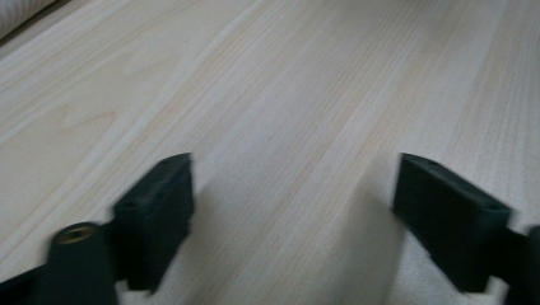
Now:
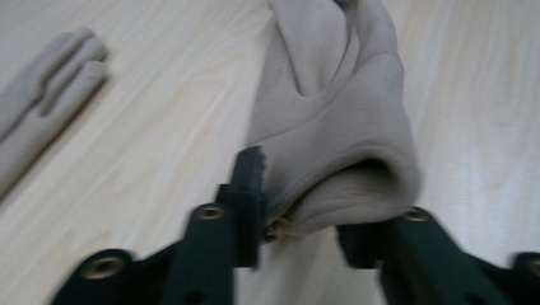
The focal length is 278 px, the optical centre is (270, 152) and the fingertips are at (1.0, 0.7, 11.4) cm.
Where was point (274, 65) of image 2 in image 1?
out of view
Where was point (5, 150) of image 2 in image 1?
out of view
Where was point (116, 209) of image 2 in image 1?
[125, 90]
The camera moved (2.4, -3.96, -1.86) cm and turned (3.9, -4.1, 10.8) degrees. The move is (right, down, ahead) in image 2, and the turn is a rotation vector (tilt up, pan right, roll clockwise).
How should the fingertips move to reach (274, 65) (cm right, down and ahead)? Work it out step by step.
Match in image 1: out of view, so can't triangulate
Estimated depth ≈ 18.3 cm
Right of the camera = (x − centre x) × depth ÷ focal length = (274 − 270) × 18.3 ÷ 278 = 0.3 cm
Down from the camera = (y − centre y) × depth ÷ focal length = (65 − 152) × 18.3 ÷ 278 = -5.7 cm
From the fingertips = (right, down, depth) − fingertips = (0.3, -5.7, 18.3) − (1.0, 0.7, 11.4) = (-0.7, -6.4, 6.9) cm
Between the fingers? no
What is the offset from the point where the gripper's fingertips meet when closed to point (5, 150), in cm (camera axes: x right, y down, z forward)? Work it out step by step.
Match in image 1: out of view, so can't triangulate
Estimated depth ≈ 17.2 cm
Right of the camera ≈ -16.6 cm
Down from the camera ≈ -0.1 cm
From the fingertips = (right, down, depth) − fingertips = (-16.6, -0.1, 17.2) − (1.0, 0.7, 11.4) = (-17.6, -0.8, 5.8) cm
Between the fingers? no
